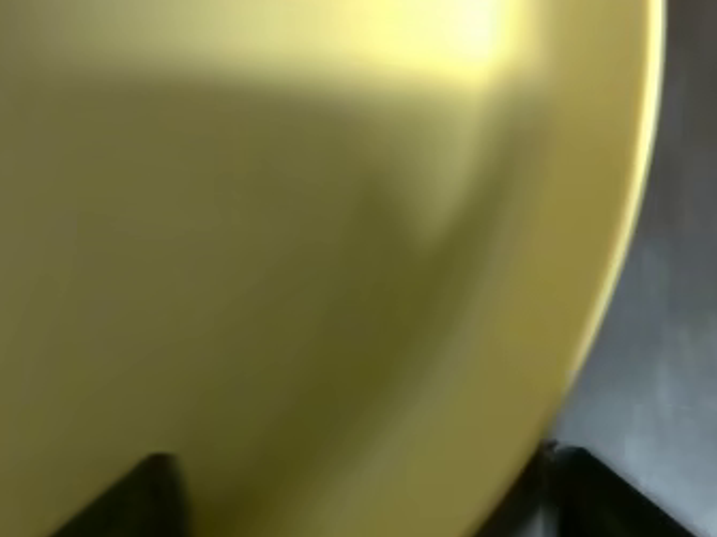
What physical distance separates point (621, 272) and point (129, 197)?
6.8cm

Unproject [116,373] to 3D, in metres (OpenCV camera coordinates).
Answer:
(-0.032, 0.014, 0.093)

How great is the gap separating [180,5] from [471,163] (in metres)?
0.043

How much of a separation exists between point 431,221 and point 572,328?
22 millimetres

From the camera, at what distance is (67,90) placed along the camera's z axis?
0.090 metres

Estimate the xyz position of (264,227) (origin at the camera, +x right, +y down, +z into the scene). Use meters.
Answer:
(-0.012, -0.005, 0.091)

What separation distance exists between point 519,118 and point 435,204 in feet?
0.050

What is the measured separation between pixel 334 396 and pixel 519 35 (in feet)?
0.172

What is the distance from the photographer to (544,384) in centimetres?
8.2

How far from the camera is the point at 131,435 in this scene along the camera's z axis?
0.307 feet

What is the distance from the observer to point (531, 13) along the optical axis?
0.086 meters

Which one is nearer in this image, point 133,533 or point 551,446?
point 133,533

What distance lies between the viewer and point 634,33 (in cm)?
7.7

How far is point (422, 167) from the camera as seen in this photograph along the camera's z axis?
90 millimetres

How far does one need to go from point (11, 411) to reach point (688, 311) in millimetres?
94

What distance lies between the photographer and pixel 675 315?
98mm

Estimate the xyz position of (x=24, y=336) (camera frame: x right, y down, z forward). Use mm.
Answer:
(-44, 9, 92)

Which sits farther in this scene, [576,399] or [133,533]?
[576,399]

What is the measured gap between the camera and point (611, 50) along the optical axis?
0.080m

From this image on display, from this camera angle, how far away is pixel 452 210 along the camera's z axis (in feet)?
0.298
